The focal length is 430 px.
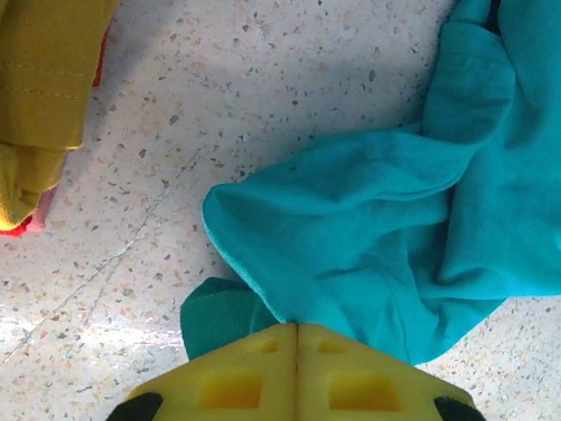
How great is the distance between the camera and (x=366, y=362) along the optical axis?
74 millimetres

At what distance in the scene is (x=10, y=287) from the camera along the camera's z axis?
0.567 ft

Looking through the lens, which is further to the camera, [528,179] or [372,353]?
[528,179]

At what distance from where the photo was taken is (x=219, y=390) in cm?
7.4

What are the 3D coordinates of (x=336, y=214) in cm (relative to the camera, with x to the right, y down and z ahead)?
(2.5, 0.2, 19.0)

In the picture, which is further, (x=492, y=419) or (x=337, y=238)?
(x=492, y=419)

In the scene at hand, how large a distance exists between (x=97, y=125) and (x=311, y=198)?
90 millimetres

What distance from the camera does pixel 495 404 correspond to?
0.28 metres

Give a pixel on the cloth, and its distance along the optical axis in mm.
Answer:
(458,179), 204 mm

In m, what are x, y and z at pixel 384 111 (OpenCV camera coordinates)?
(0.051, -0.048, 0.209)

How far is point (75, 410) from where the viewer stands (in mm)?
191

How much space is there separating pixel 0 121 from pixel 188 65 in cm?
8.0

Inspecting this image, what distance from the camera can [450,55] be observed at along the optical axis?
0.20 metres

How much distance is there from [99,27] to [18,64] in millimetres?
23

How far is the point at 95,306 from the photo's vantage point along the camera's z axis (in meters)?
0.18

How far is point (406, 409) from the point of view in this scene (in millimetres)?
62

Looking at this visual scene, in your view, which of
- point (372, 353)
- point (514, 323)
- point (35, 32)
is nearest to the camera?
point (372, 353)
